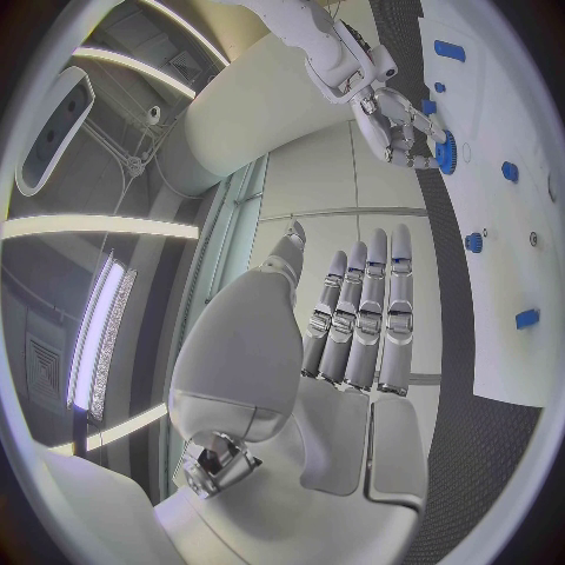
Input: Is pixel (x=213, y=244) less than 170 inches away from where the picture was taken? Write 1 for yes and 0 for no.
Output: 1
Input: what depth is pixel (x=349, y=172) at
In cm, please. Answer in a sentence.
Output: The z-distance from the camera to pixel (x=349, y=172) is 105.9 centimetres.
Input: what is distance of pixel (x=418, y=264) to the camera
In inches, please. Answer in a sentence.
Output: Seen from the camera, pixel (x=418, y=264) lies at a depth of 29.4 inches.
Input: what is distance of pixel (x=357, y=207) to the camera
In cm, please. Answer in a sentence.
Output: Pixel (x=357, y=207) has a depth from the camera of 97.9 centimetres.
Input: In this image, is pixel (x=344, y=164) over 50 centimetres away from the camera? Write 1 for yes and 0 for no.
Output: 1
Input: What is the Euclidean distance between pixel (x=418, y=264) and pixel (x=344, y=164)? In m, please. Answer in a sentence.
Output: Pixel (x=418, y=264) and pixel (x=344, y=164) sit about 0.828 metres from each other.
